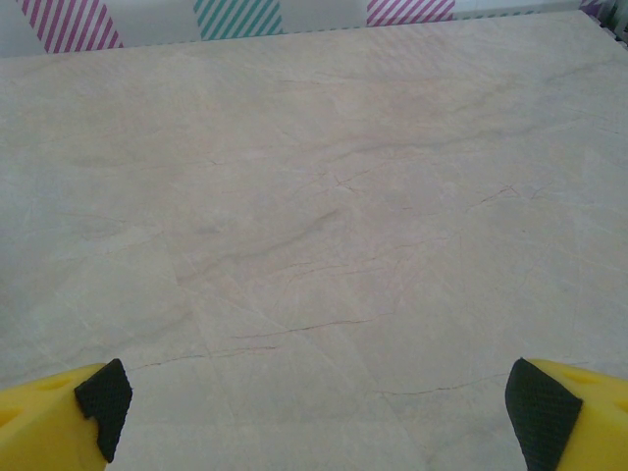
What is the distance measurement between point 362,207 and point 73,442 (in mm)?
176

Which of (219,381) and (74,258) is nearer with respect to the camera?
(219,381)

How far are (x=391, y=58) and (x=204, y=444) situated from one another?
31.8 cm

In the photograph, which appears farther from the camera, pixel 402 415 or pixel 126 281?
pixel 126 281

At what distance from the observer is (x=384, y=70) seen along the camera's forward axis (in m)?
0.319

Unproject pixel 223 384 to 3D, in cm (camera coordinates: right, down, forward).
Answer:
(-3.7, 6.3, 16.3)

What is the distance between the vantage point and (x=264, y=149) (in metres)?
0.264

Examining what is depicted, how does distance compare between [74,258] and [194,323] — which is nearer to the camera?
[194,323]

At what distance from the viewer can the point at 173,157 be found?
0.875ft

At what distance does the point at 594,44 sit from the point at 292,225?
309 mm

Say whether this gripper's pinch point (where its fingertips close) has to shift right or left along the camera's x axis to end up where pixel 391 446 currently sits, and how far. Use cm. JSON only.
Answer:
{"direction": "right", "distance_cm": 2.9}

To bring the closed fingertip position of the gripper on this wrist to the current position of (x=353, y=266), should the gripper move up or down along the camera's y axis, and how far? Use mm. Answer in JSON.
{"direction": "up", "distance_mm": 20}

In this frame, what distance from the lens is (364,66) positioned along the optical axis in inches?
12.85

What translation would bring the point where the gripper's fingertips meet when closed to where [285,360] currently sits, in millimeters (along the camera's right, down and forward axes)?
(-12, 19, 75)

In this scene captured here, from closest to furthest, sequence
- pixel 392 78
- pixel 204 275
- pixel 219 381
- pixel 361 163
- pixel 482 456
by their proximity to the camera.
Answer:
pixel 482 456
pixel 219 381
pixel 204 275
pixel 361 163
pixel 392 78

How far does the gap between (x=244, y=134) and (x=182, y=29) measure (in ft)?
0.691

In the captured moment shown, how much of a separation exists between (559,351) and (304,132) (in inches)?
7.79

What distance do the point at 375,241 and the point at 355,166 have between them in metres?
0.062

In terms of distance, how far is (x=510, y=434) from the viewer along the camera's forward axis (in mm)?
142

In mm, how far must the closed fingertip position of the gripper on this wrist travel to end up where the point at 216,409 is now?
83

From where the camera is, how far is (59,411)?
7.1cm

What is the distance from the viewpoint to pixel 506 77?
0.298 m

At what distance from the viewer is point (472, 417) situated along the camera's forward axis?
0.147 meters

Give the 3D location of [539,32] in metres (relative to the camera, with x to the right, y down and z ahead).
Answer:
(0.205, -0.182, 0.340)

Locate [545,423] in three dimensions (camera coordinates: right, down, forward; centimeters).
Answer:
(4.9, 3.9, 7.9)

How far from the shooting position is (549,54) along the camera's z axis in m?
0.315

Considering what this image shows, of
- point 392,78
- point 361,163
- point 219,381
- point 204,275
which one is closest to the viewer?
point 219,381
